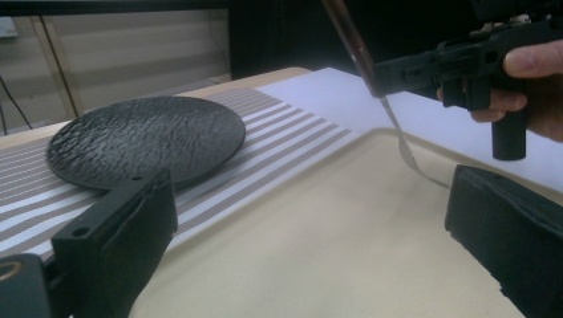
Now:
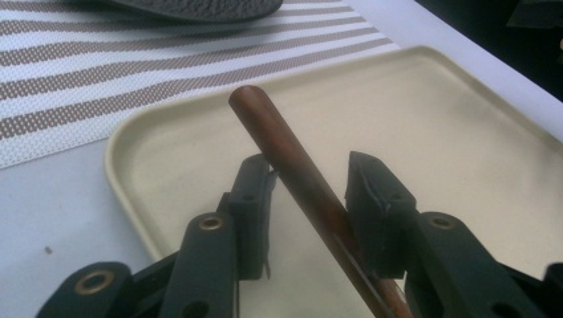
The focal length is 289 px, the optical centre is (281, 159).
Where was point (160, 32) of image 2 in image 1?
hidden
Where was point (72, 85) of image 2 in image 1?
hidden
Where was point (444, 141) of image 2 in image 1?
[399, 212]
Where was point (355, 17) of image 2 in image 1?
[316, 121]
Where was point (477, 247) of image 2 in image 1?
on the gripper
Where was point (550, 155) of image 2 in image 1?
hidden
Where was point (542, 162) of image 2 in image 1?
hidden
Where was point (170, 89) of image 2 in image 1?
hidden
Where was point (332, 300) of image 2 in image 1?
out of view
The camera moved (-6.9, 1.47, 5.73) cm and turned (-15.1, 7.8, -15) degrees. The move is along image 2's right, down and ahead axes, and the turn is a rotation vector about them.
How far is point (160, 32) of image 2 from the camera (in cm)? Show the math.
In image 1: hidden, so can't triangulate
Depth by eye ≈ 19.9 cm
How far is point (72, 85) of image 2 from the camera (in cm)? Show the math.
In image 1: hidden, so can't triangulate
Depth by eye ≈ 14.7 cm
